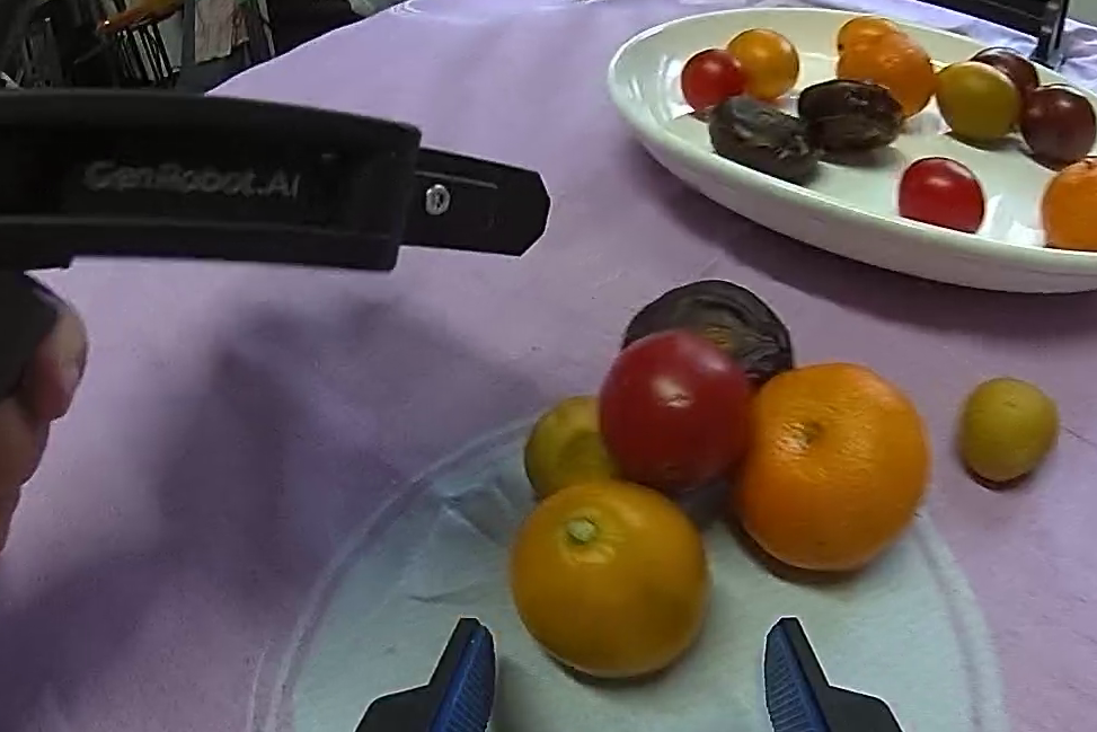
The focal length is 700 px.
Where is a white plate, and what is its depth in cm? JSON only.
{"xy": [843, 213], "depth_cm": 17.3}
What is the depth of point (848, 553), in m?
0.13
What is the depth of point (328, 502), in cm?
16.5
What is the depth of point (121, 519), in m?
0.16
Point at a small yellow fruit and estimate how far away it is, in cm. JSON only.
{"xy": [1007, 422], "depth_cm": 15.0}
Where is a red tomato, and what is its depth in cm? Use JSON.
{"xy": [674, 402], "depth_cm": 12.4}
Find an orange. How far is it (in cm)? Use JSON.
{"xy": [831, 483], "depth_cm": 12.5}
